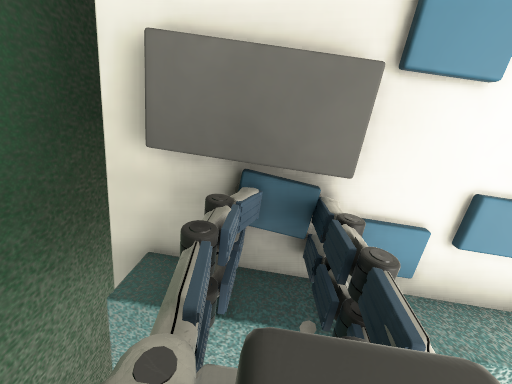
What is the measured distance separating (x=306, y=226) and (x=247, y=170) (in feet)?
0.18

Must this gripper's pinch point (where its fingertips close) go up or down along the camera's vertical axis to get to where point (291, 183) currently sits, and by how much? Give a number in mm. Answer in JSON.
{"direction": "up", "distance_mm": 33}

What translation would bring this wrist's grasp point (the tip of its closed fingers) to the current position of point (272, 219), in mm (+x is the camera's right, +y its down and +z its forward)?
(-3, -9, 14)

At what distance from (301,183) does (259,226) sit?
0.04 meters

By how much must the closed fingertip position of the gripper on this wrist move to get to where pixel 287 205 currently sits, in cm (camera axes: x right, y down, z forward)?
(0.6, -1.9, 1.0)

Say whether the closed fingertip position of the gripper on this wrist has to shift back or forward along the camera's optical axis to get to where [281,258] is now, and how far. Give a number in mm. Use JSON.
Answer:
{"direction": "forward", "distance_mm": 33}

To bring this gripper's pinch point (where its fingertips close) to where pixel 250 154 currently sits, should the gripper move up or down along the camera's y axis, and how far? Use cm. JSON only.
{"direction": "up", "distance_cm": 4.9}

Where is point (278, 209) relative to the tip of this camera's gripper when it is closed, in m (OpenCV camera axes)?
(0.001, -0.016, 0.011)

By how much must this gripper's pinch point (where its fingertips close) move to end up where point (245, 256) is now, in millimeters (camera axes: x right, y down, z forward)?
(-22, 21, 35)

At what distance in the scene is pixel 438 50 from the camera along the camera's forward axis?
123mm

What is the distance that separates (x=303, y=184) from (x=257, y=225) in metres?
0.04

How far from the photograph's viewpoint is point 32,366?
361 millimetres

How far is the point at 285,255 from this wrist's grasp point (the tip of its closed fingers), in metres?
0.04

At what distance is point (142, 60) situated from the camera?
14.2 cm

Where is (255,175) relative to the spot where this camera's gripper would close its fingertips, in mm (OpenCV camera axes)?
(-14, -38, 5)

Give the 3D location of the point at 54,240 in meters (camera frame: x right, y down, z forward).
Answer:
(-0.307, 0.074, 0.365)

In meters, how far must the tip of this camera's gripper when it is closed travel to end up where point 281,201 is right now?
0.02

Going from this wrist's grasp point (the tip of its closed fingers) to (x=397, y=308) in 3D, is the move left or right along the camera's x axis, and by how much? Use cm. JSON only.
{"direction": "right", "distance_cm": 2.8}

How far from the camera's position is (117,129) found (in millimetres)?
157

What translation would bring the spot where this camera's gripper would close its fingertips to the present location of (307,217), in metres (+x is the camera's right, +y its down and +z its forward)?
(0.020, -0.011, 0.011)
